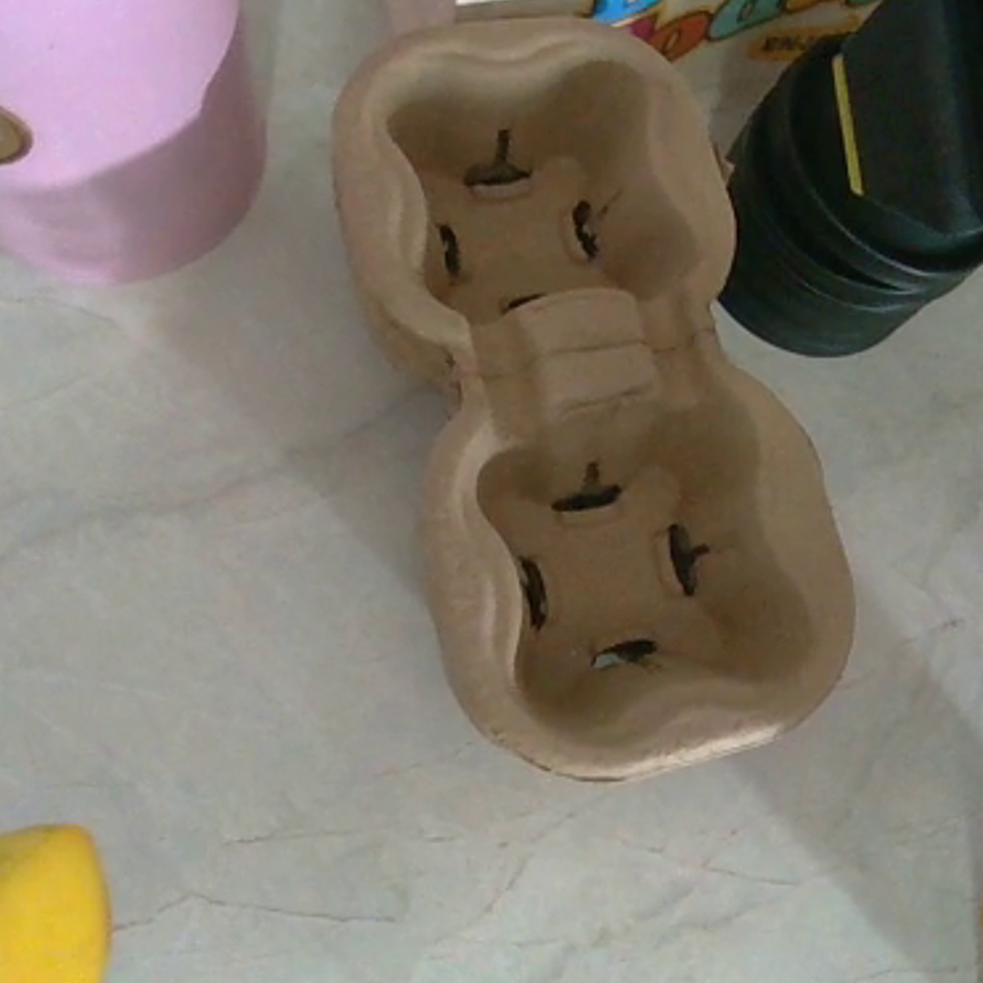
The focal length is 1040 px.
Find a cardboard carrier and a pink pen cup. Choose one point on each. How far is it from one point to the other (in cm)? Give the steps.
Cardboard carrier: at (578, 353), depth ≈ 27.8 cm
Pink pen cup: at (75, 88), depth ≈ 25.8 cm
Gap across the image ≈ 14.2 cm
Depth gap = 27.8 − 25.8 = 2.0 cm
Straight-line distance = √(gap across the image² + depth gap²) = √(14.2² + 2.0²) = 14.3 cm
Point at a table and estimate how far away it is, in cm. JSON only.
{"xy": [22, 592], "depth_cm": 31.6}
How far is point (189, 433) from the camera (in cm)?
33.8
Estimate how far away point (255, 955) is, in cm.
29.9
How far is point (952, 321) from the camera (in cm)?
39.5
